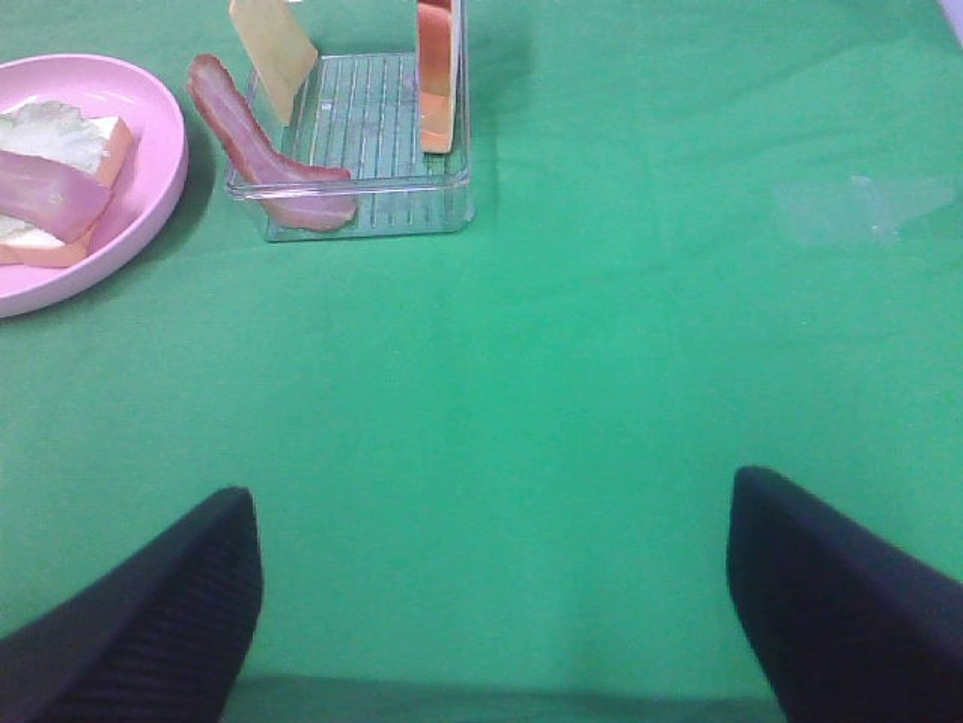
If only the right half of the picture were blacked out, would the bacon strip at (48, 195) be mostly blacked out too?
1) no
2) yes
1)
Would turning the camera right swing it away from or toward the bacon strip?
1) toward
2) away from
2)
